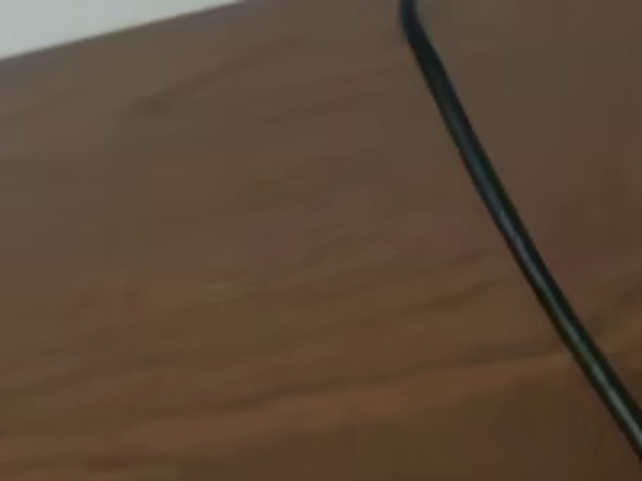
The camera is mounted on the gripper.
<question>How far is the spot at pixel <113, 431> from me, looking through this camera?</question>
<answer>roughly 0.364 m</answer>
<question>Which object lies further away from the lens, the spot at pixel <261, 283> or the spot at pixel <107, 68>?</question>
<answer>the spot at pixel <107, 68></answer>
<question>What depth would a depth sensor at the camera report for the spot at pixel <130, 472>?</question>
<answer>roughly 0.347 m</answer>
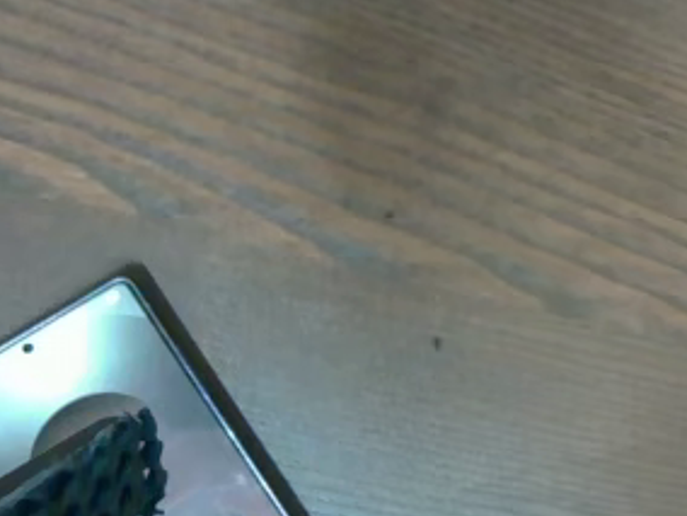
<question>How far is the spot at pixel <119, 308> from me, looking through this camera?</question>
<answer>roughly 0.300 m</answer>
<question>Which object lies further away from the lens, the spot at pixel <593, 178> or the spot at pixel <114, 454>?</question>
<answer>the spot at pixel <593, 178></answer>
<question>What depth would a depth sensor at the camera report for the spot at pixel <206, 250>?</question>
<answer>roughly 0.314 m</answer>
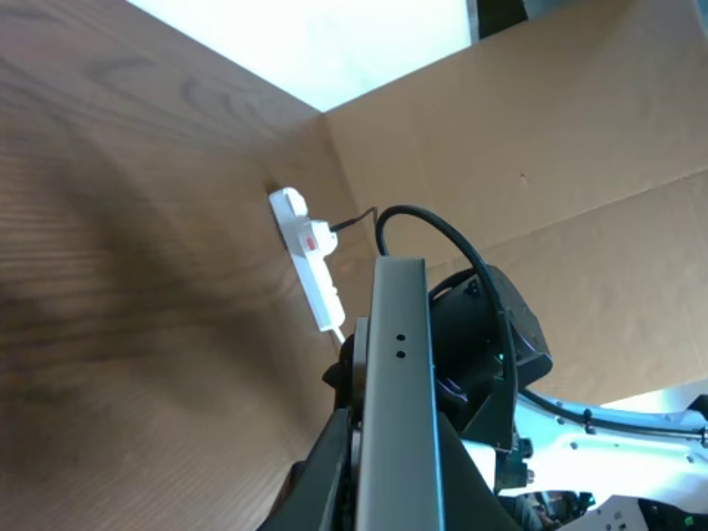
<question>How far is the spot at pixel <173, 155> from me, looking through this camera?</question>
<answer>roughly 0.512 m</answer>
<question>Which object lies further away from the lens, the spot at pixel <176, 372> or the spot at pixel <519, 136>?</question>
<answer>the spot at pixel <519, 136></answer>
<question>What depth would a depth sensor at the camera report for the spot at pixel <279, 120>?</question>
<answer>roughly 0.846 m</answer>
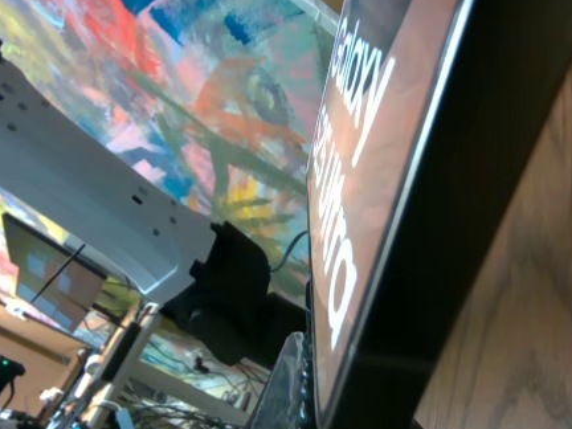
<question>How far is the spot at pixel <229, 171> from me, looking through this camera?</question>
<answer>roughly 1.207 m</answer>
<question>Which object lies further away from the lens, the spot at pixel <135, 340> or the spot at pixel <60, 137>?</question>
<answer>the spot at pixel <135, 340></answer>
<question>What depth would a depth sensor at the camera report for the spot at pixel <121, 352>?</question>
<answer>roughly 1.470 m</answer>
